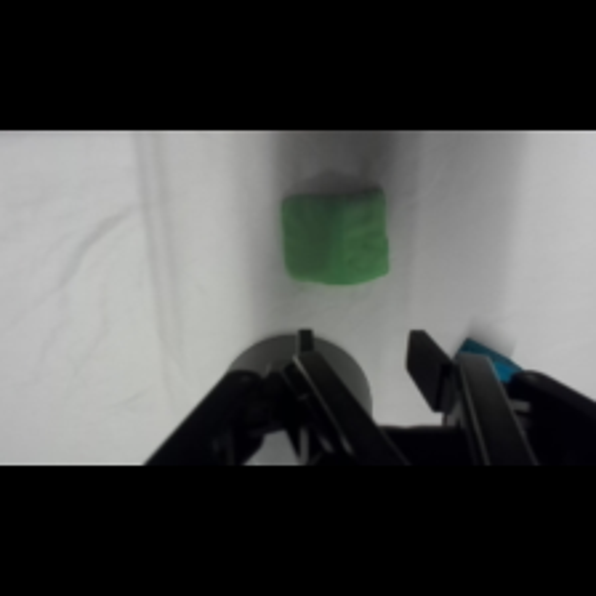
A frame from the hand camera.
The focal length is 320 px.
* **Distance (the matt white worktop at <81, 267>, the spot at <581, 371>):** 53.8 cm
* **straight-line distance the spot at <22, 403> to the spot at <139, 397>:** 13.2 cm
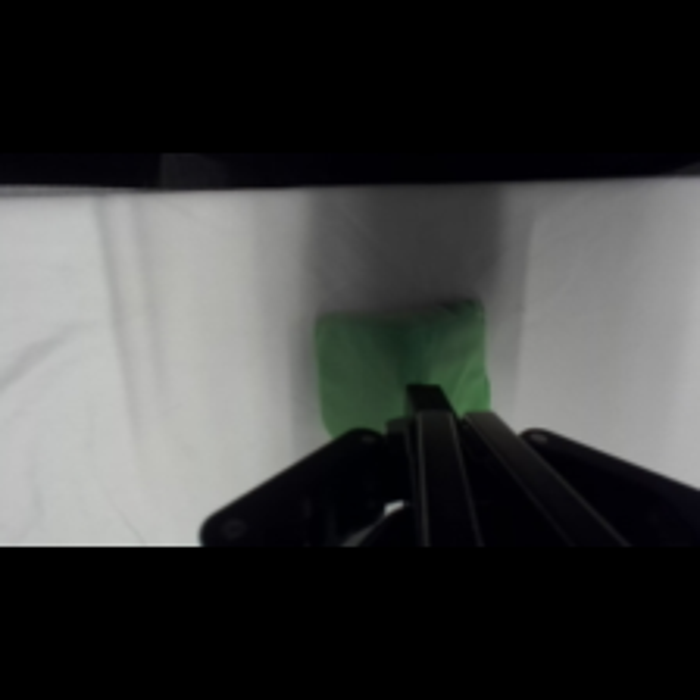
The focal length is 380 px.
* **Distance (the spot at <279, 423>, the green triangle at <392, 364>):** 8.7 cm
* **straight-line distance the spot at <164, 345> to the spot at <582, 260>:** 24.7 cm
